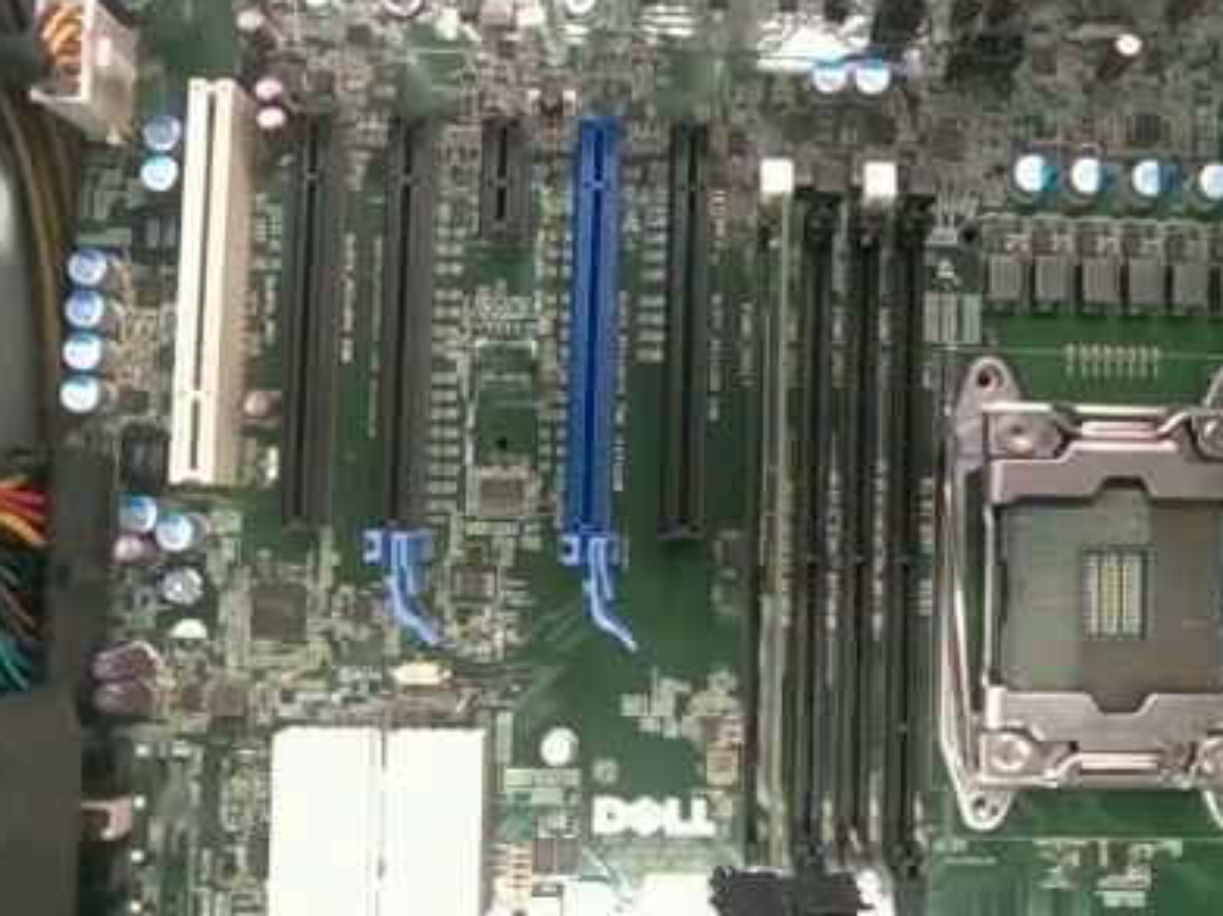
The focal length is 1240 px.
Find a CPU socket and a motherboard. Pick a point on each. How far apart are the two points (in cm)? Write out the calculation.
CPU socket: at (1111, 614), depth ~ 27.3 cm
Motherboard: at (874, 411), depth ~ 27.5 cm
Gap across the image ~ 6.9 cm
Depth gap = 27.5 - 27.3 = 0.2 cm
Straight-line distance = sqrt(gap across the image**2 + depth gap**2) = sqrt(6.9**2 + 0.2**2) = 6.9 cm
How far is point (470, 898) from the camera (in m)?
0.259
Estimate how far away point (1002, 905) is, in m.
0.271
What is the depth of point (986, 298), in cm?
27.5
